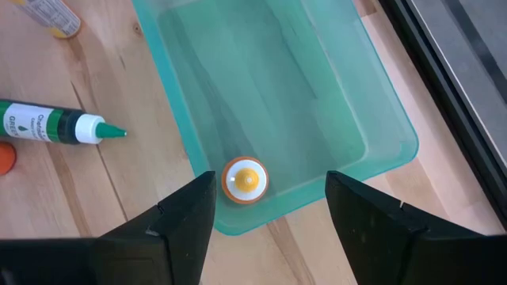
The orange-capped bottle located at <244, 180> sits 16.4 cm from the camera.
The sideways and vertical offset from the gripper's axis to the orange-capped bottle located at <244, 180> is 1.6 cm left and 2.5 cm down.
